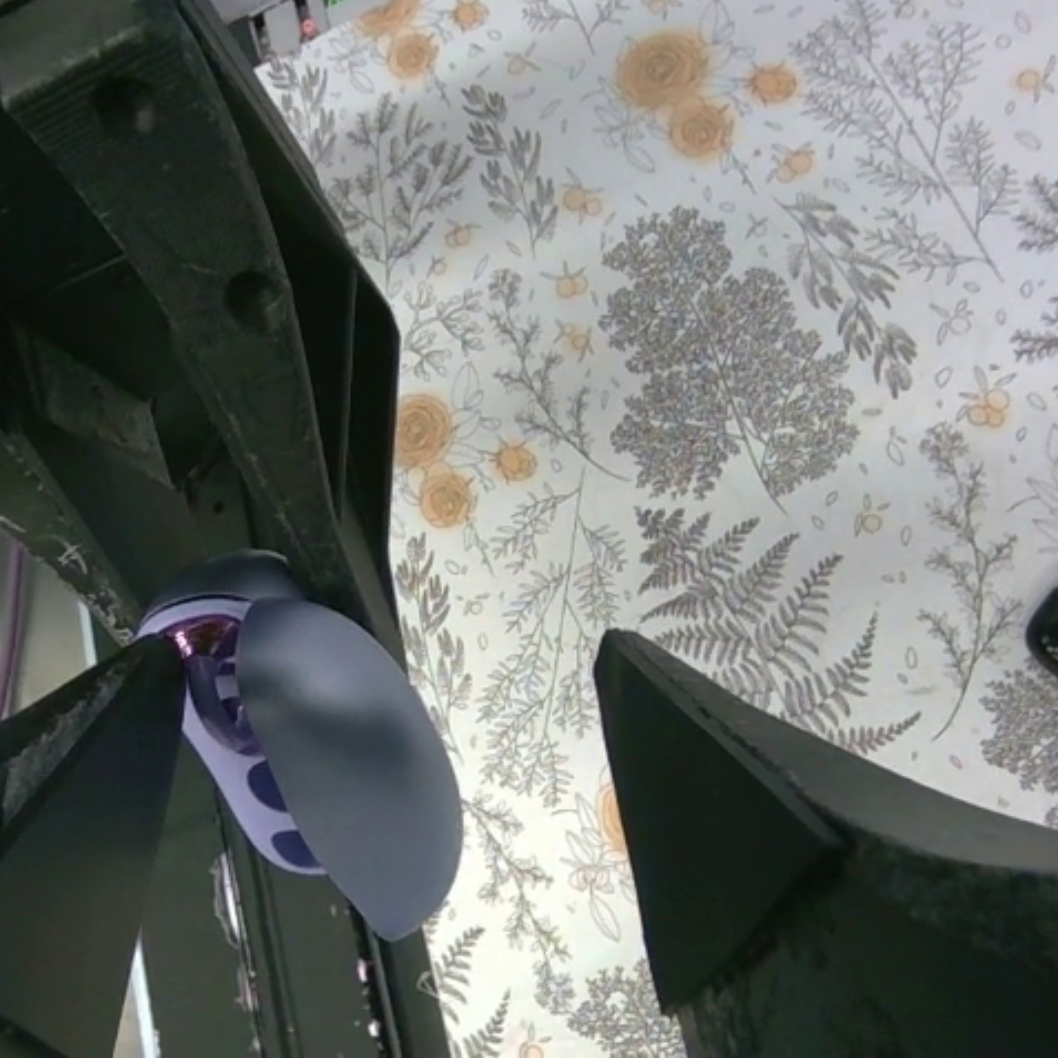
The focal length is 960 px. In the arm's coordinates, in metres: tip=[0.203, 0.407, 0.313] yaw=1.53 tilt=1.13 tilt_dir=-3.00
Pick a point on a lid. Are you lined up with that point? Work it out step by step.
Lid: pixel (342, 761)
Going straight down, the gripper lands at: (389, 654)
Error right in the image ≈ -0.002 m
Error up in the image ≈ -0.016 m
Image right, in the arm's axes = (cos(yaw), sin(yaw)) = (cos(1.53), sin(1.53)) = (0.041, 0.999)
Image up, in the arm's axes = (-sin(yaw), cos(yaw)) = (-0.999, 0.041)
Move = error right × image right + error up × image up = -0.002 × (0.041, 0.999) + (-0.016) × (-0.999, 0.041) = (0.016, -0.003) m
Target = tip + move = (0.203, 0.407) + (0.016, -0.003) = (0.219, 0.404) m
Distance to move = √(0.016² + (-0.003)²) = 0.016 m
Lined up (within 0.02 m)? 0.016 < 0.02, so yes
